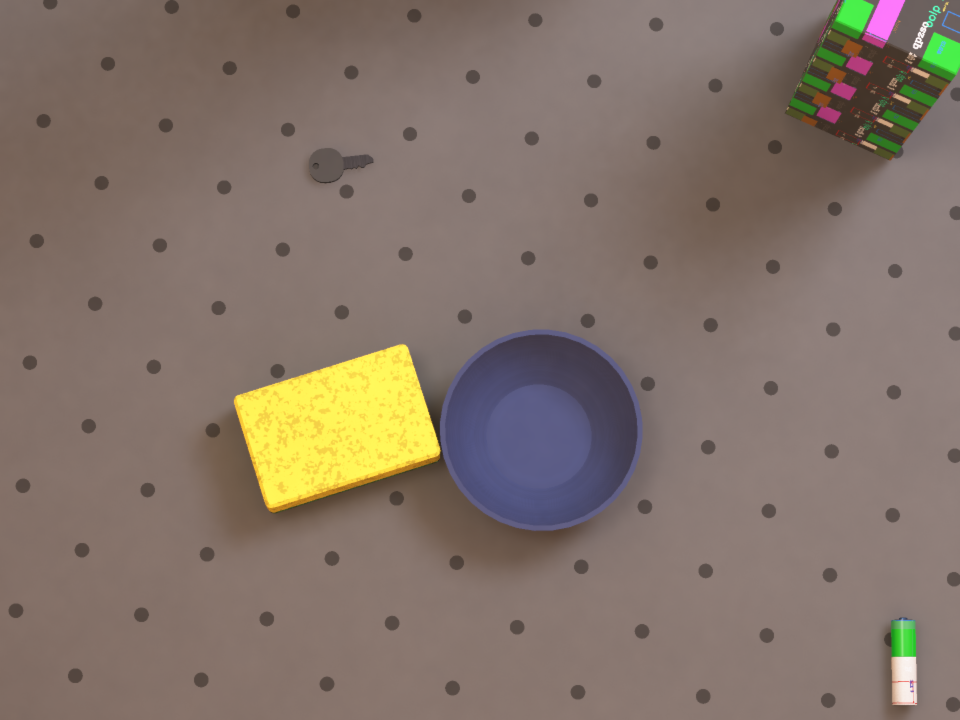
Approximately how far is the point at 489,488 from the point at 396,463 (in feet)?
0.197

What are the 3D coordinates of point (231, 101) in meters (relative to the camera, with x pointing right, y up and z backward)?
(-0.151, 0.157, -1.676)

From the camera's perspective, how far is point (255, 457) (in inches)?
63.27

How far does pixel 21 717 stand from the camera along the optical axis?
1619 millimetres

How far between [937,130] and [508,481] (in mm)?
339

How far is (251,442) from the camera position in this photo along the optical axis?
5.277ft

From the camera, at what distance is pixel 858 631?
1.636 m

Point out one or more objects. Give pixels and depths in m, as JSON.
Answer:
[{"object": "key", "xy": [334, 164], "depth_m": 1.668}, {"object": "box", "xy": [879, 70], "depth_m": 1.520}]

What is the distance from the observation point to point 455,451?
162.1cm

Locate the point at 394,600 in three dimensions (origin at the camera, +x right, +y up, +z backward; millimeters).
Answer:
(-51, -142, -1634)

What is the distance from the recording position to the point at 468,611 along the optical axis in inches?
64.31

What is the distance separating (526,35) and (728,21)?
0.124 m

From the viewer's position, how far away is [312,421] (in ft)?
5.285

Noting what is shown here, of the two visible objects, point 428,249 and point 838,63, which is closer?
point 838,63

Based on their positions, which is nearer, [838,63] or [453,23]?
[838,63]

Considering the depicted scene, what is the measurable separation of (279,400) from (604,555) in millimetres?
214

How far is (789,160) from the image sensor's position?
167.7 cm
